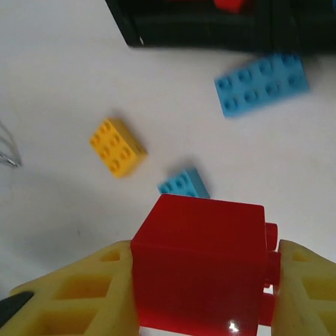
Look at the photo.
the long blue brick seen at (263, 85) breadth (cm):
3.3
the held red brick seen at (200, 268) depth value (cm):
8.0
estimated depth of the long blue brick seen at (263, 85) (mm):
214
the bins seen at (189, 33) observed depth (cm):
21.6
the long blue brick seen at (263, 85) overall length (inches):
2.5
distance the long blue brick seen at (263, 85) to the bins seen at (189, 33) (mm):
65
